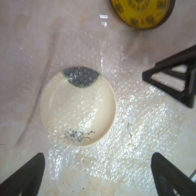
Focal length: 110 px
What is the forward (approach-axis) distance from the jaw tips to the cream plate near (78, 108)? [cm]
13.9 centimeters

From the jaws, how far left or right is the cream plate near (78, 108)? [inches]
Left: 1.6 inches

